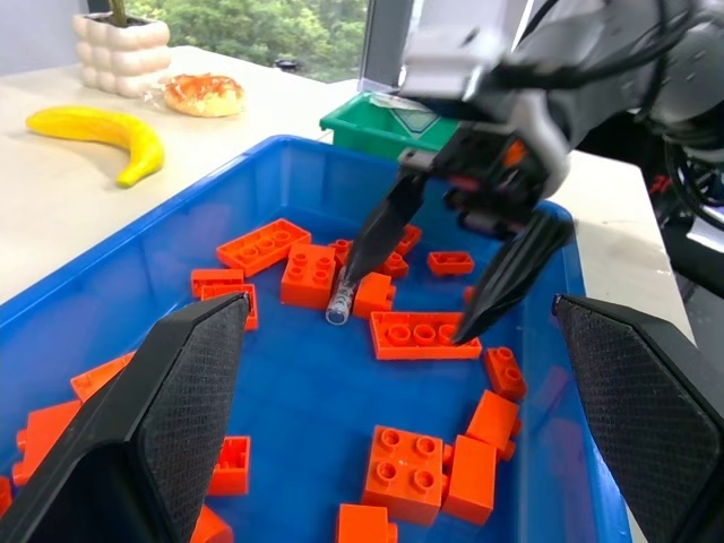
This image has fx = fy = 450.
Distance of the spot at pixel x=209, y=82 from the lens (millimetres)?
Maybe 532 millimetres.

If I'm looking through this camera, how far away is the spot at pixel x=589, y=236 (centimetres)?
42.7 centimetres from the camera.

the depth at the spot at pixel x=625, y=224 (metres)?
It's roughly 0.460 metres from the lens.

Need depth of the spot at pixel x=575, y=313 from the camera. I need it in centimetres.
Estimated at 9.4 centimetres.

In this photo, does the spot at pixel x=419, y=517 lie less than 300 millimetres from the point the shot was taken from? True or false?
True.

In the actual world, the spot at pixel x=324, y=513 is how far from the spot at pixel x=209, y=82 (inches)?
Just about 20.3 inches.

